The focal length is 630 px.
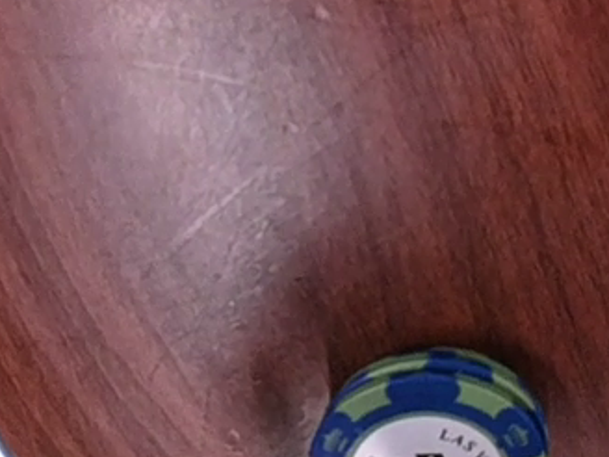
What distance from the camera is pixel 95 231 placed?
0.383ft

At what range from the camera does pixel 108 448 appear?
13.0 cm

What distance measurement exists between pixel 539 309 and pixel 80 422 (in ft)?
0.323

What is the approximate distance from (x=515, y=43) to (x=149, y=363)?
3.55 inches

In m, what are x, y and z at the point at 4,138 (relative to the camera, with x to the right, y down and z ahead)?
(-0.061, -0.016, 0.116)

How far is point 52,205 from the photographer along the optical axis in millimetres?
117

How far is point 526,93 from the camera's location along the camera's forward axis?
0.312ft

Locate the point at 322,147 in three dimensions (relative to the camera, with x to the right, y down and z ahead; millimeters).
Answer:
(3, -13, 104)

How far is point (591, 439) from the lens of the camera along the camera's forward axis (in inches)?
4.25

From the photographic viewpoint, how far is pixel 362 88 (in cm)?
10.0

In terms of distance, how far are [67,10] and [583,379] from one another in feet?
0.383

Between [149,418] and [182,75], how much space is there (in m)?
0.070

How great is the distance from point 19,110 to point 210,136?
0.041m

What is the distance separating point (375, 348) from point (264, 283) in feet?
0.075

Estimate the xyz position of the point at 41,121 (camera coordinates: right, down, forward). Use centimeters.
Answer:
(-5.1, -1.9, 11.4)

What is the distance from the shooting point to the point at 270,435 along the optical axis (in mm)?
121

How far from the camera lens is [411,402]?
95 mm

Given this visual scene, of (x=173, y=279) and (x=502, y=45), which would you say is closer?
(x=502, y=45)

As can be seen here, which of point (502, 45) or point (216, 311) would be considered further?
point (216, 311)

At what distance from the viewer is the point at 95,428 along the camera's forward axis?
13.0 centimetres

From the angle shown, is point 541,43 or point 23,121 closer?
point 541,43
